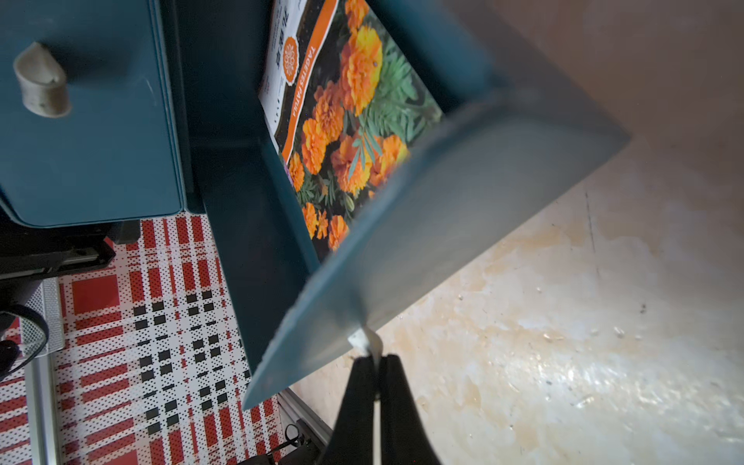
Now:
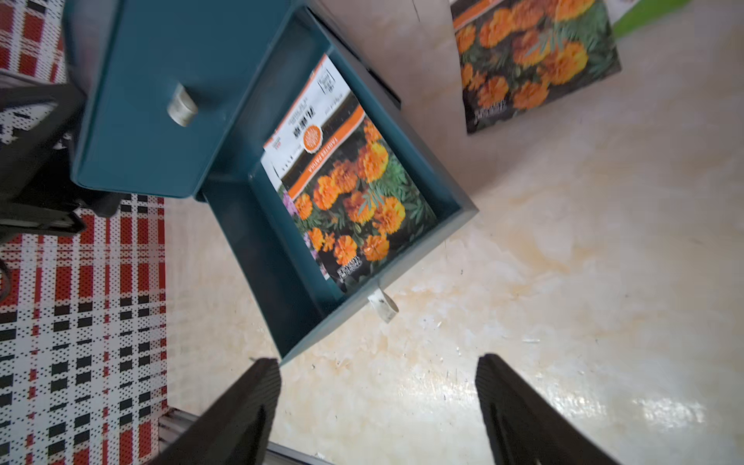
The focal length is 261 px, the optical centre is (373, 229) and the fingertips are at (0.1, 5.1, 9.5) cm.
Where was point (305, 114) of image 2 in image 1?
[281, 23]
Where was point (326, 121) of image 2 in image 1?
[301, 20]
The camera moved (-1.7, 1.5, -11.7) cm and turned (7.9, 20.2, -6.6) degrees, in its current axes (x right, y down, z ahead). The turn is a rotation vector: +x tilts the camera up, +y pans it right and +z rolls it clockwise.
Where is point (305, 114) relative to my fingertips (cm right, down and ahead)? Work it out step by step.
Same point in image 1: (281, 23)
Lens distortion: small
With the camera's turn undone = (281, 23) rotated by (-7.9, -20.2, 6.6) degrees = (202, 30)
Shift in x = 202 - 305 = -103 px
Pixels from centre = 202 - 373 = -171 px
Depth = (focal length * move right - pixels from centre * move ahead) / shift = (261 * (-1.7) - (-171) * (-11.7)) / (-103) = (-443.7 - 2000.7) / (-103) = -2444.4 / (-103) = 23.7 cm
Right of the camera ≈ -6.2 cm
Down from the camera ≈ -9.8 cm
From the fingertips = (right, down, depth) - fingertips = (-6.2, -9.8, 23.7) - (0.1, 5.1, 9.5) = (-6.3, -14.9, 14.2) cm
If I closed now, would that point be between the fingertips? no
